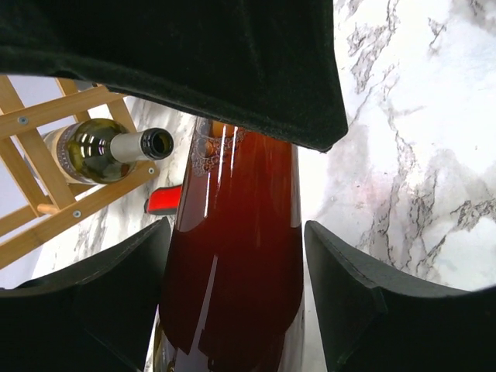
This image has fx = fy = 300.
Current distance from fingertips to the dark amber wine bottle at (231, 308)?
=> About 4.7 centimeters
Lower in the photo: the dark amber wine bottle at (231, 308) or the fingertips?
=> The dark amber wine bottle at (231, 308)
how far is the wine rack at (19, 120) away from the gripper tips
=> About 26.6 centimeters
